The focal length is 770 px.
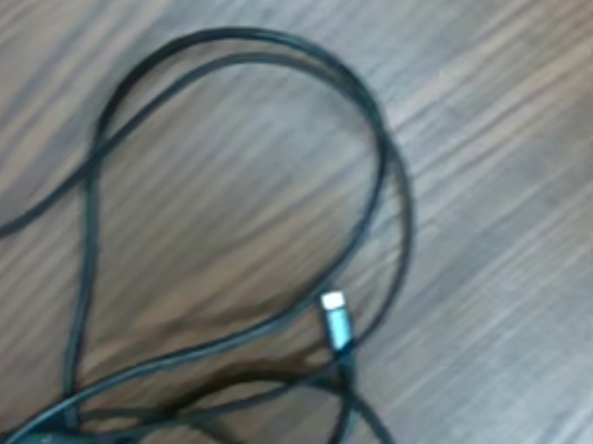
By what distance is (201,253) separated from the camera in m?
0.350

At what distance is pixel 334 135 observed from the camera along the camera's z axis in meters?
0.347

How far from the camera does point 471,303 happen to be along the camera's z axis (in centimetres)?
35.0

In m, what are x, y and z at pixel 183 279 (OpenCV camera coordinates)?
(-0.048, 0.026, 0.351)

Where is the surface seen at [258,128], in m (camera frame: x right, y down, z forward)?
(-0.015, -0.040, 0.347)

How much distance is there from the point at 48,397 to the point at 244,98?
155 mm

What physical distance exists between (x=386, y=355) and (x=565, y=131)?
13.4 cm

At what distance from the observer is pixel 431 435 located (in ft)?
1.158

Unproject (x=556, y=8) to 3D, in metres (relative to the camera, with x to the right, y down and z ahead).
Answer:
(0.119, -0.099, 0.342)

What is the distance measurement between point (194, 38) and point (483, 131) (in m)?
0.130

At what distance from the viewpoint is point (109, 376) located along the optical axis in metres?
0.348

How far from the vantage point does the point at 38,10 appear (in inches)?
13.62

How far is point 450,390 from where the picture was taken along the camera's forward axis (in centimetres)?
35.2

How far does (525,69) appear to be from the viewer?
34.4 centimetres

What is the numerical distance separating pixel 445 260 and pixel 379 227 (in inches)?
1.35

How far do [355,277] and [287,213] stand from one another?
0.042 metres

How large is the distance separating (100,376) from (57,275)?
0.048 meters

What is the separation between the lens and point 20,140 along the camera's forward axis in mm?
349
